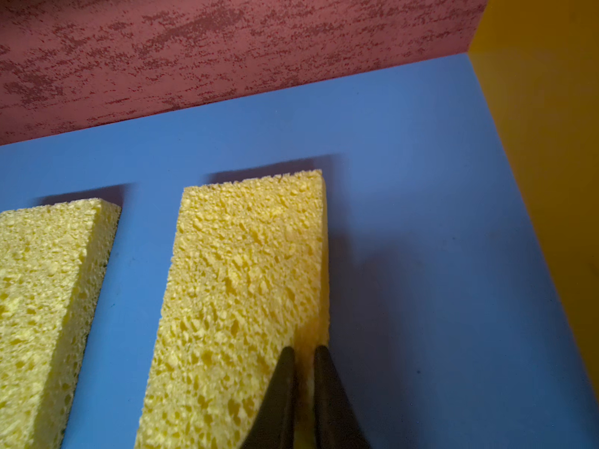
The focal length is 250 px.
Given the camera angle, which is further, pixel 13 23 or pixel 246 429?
pixel 13 23

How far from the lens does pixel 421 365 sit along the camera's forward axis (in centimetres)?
10.0

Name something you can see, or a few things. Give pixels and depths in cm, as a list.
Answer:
- end yellow sponge (245, 272): 10.6 cm

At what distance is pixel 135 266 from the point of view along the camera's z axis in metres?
0.142

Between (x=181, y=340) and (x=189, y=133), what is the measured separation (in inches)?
4.88

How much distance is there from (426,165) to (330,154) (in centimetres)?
5.0

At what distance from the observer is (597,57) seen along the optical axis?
0.249ft

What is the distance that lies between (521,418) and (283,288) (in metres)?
0.094

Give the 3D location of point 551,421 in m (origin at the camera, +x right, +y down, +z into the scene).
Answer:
(0.087, 0.063, 0.088)

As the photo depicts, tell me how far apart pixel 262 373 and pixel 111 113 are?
408mm

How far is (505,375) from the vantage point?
0.094 meters

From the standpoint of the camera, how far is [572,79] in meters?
0.085

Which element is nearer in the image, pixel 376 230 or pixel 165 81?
pixel 376 230

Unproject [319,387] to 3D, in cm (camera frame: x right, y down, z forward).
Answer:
(0.6, 4.4, 7.5)

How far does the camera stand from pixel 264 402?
7.0 cm

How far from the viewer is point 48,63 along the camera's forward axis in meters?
0.278

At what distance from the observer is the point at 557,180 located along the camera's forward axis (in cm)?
9.5

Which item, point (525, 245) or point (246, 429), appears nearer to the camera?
point (246, 429)
